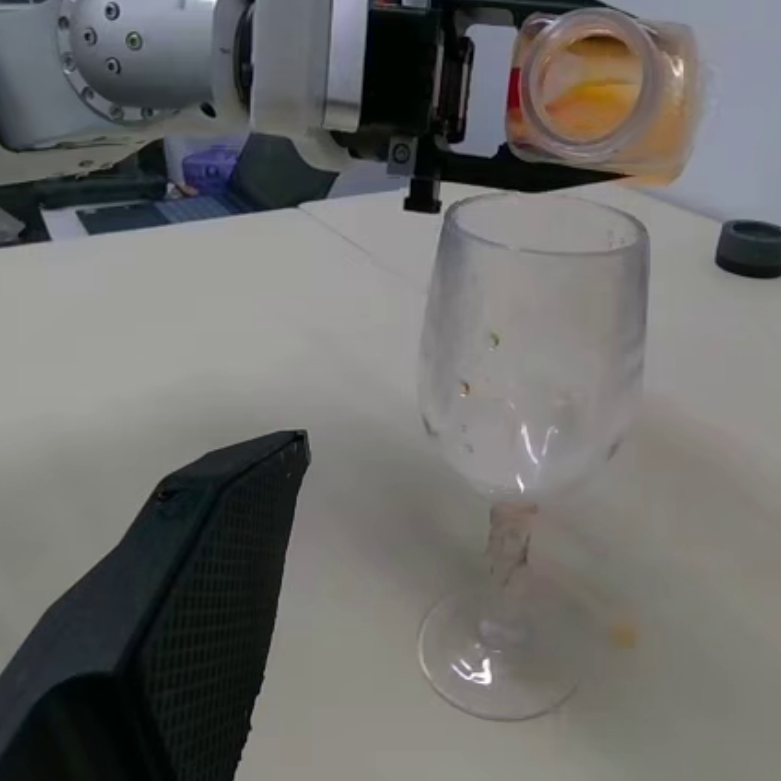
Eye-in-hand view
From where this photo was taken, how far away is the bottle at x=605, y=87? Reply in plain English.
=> The depth at the bottle at x=605, y=87 is 7.9 inches.
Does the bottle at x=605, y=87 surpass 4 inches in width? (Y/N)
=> N
